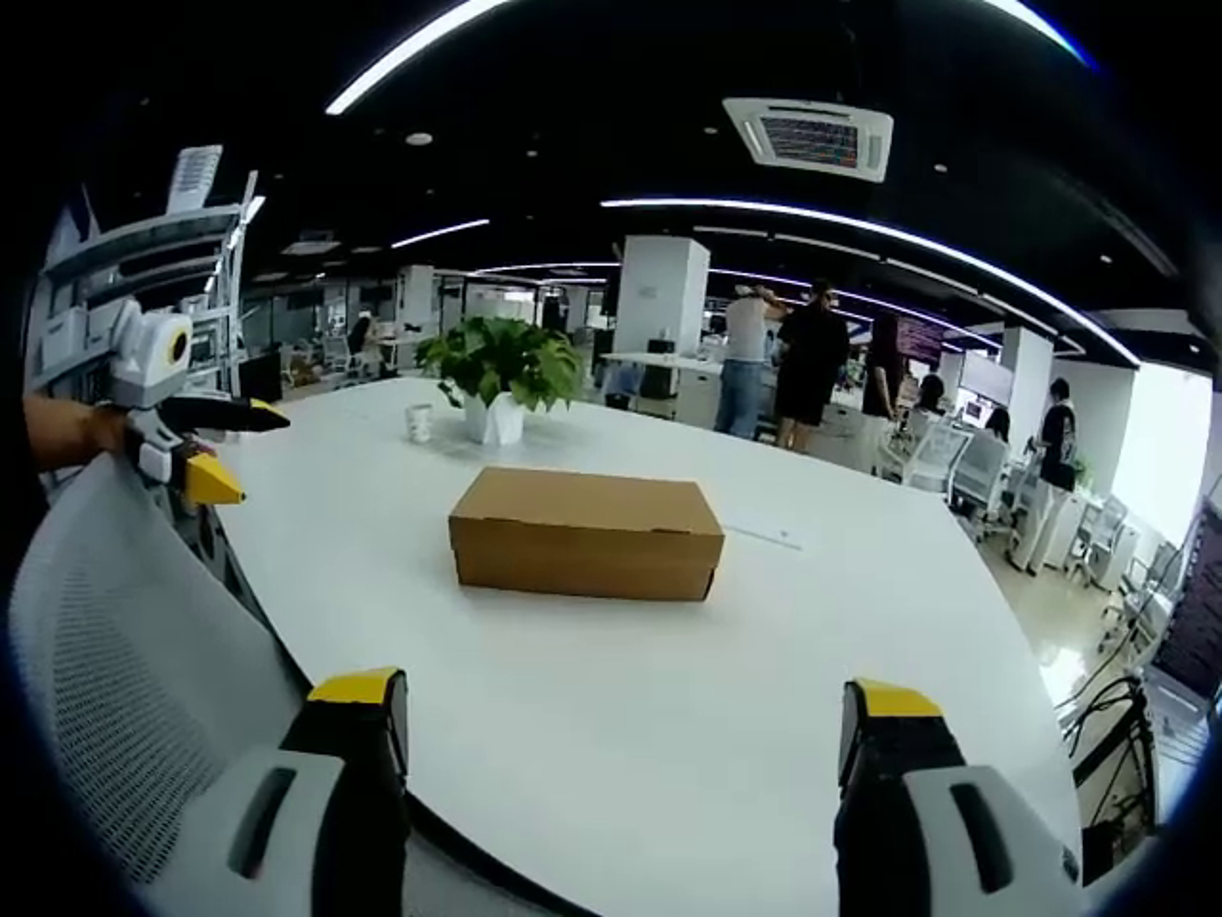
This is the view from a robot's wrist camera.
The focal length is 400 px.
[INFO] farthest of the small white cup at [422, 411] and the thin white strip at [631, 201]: thin white strip
